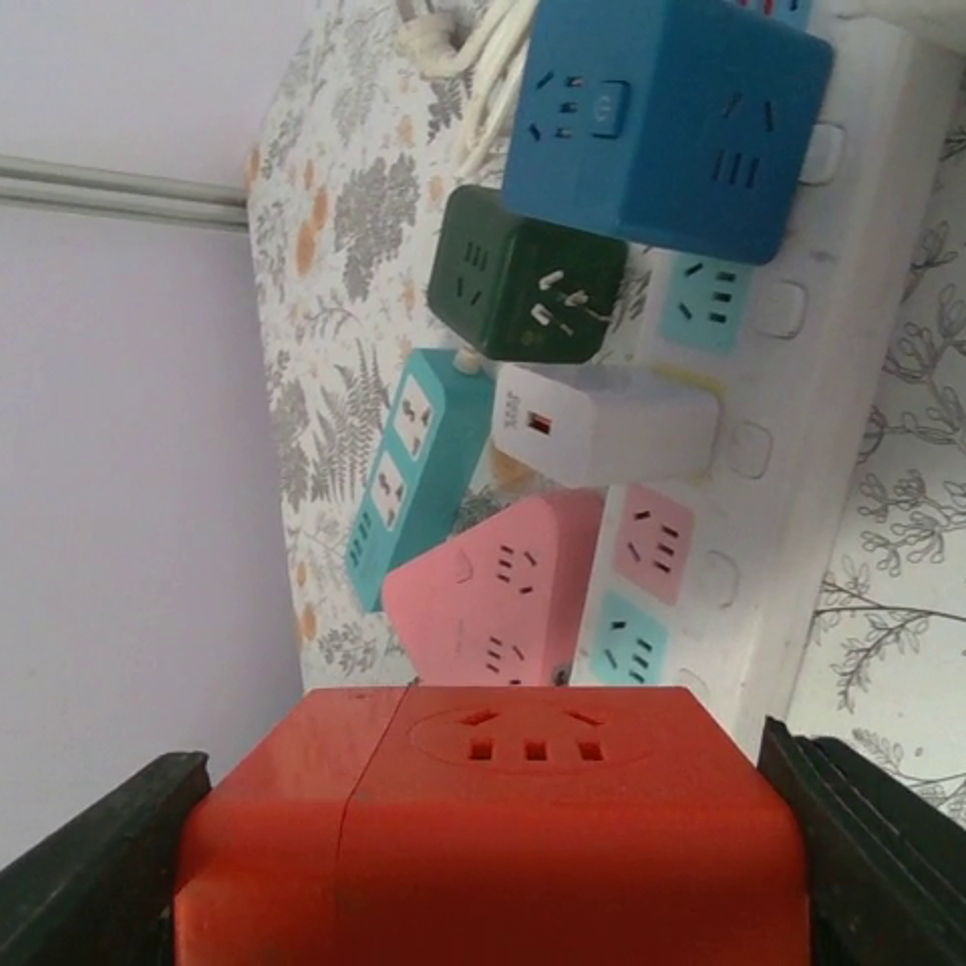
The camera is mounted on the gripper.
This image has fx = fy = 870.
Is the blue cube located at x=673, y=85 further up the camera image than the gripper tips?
Yes.
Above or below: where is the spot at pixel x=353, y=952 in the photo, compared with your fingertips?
Below.
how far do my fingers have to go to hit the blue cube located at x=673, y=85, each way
Right: 3.9 cm; up: 7.1 cm; forward: 15.6 cm.
